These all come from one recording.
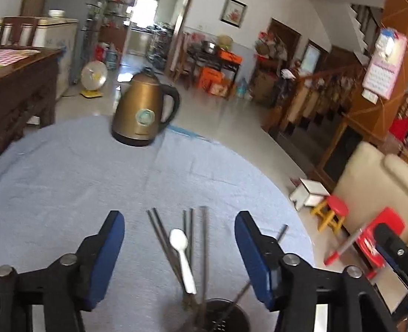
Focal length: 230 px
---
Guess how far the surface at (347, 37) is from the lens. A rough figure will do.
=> The surface at (347, 37) sits about 3.9 m away.
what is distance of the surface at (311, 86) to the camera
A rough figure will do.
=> About 3.0 m.
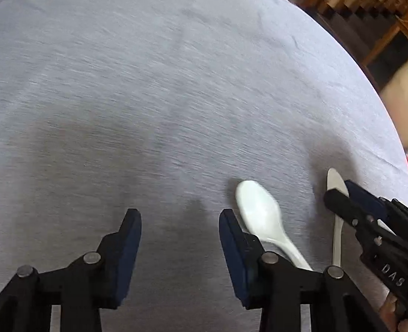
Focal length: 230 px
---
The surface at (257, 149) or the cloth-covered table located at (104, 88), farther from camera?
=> That's the surface at (257, 149).
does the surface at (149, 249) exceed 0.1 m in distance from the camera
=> Yes
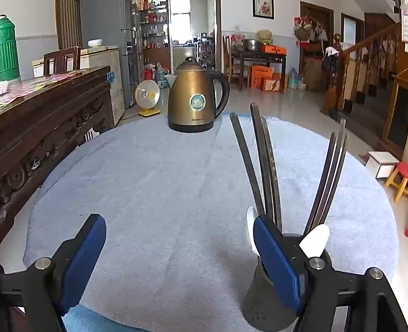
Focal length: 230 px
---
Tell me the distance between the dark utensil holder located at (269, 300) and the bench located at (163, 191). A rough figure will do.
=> Just about 0.3 m.
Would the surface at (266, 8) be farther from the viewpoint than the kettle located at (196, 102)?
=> Yes
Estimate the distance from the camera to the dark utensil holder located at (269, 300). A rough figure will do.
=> Maybe 0.2 m.
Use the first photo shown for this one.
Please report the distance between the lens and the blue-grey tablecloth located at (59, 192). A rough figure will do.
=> I'd say 0.4 m.
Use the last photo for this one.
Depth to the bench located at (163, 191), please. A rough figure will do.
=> Estimated at 0.5 m.
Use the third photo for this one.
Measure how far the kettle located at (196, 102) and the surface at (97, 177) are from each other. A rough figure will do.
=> Just about 0.4 m.
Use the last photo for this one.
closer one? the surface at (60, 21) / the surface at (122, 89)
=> Should be the surface at (60, 21).
